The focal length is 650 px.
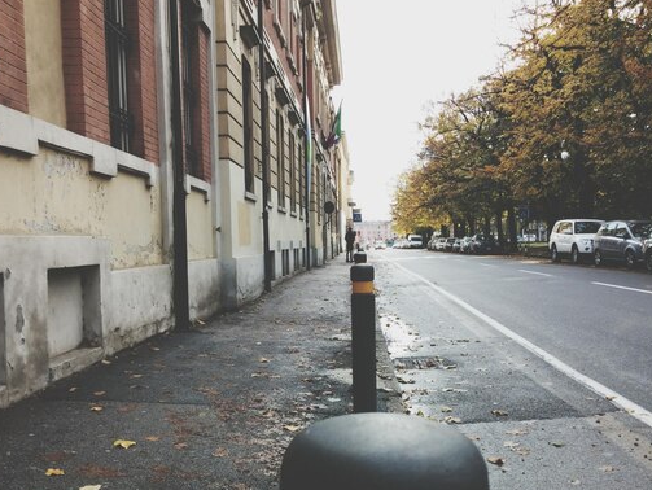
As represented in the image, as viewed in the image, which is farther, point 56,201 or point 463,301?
point 463,301

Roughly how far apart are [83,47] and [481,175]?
3966 centimetres

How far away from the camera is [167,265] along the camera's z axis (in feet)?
27.1

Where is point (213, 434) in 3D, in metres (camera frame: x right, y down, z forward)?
(-0.73, 1.22, 4.13)

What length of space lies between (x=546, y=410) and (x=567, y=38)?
82.6 feet

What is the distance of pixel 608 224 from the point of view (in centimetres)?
2447

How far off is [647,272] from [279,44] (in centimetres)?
1309

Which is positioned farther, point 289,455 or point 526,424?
point 526,424

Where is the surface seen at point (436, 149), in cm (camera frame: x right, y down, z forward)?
(841, -725, 4966)

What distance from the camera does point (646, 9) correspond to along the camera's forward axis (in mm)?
18209

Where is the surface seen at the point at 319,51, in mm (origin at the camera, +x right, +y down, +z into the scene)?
(-356, -10644, 36004)

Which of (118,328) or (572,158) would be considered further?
(572,158)

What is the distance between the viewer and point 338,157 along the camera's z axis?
216 feet

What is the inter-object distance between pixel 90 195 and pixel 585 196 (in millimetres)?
30817

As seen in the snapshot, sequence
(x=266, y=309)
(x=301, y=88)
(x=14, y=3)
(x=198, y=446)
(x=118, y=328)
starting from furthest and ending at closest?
1. (x=301, y=88)
2. (x=266, y=309)
3. (x=118, y=328)
4. (x=14, y=3)
5. (x=198, y=446)

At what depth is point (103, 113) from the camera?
6680 millimetres

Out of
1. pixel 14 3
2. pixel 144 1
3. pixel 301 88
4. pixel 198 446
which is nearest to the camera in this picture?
pixel 198 446

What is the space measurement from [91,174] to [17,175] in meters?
1.31

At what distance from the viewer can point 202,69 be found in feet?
35.1

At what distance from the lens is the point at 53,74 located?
593 centimetres

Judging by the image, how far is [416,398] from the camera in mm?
5269

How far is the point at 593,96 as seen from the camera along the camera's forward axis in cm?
2679

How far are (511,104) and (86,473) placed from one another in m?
30.0
